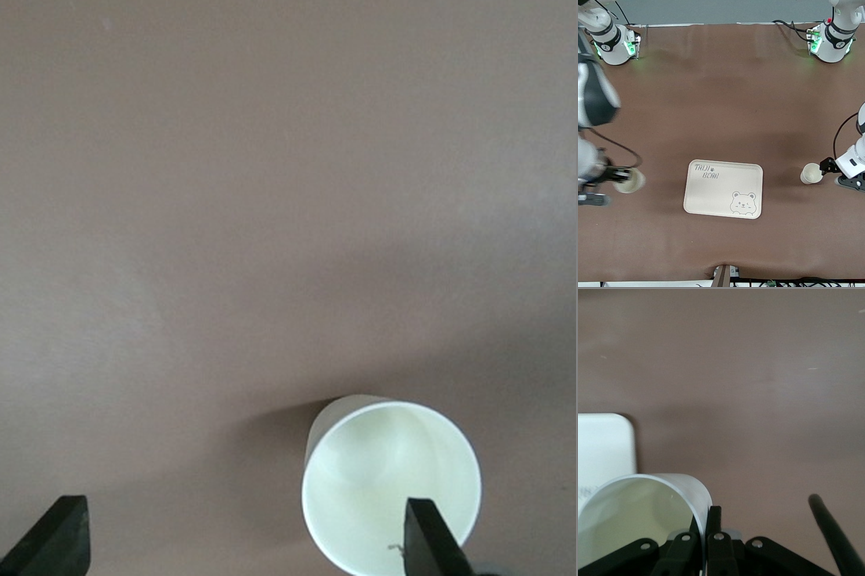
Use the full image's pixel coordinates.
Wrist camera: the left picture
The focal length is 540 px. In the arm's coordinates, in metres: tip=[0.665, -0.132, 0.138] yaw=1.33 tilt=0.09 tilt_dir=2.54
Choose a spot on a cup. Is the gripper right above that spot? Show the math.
Cup: pixel (378, 482)
Where the gripper would land: (254, 431)
Offset right in the image ≈ 0.071 m
Offset up in the image ≈ -0.030 m
Image right, in the arm's axes = (cos(yaw), sin(yaw)) = (cos(1.33), sin(1.33)) = (0.238, 0.971)
Image up, in the arm's axes = (-sin(yaw), cos(yaw)) = (-0.971, 0.238)
Move = offset right × image right + offset up × image up = 0.071 × (0.238, 0.971) + (-0.030) × (-0.971, 0.238) = (0.046, 0.062) m
Target = tip + move = (0.665, -0.132) + (0.046, 0.062) = (0.711, -0.070) m
Distance to move = √(0.046² + 0.062²) = 0.077 m
Lined up (within 0.02 m)? 0.077 ≥ 0.02, so no
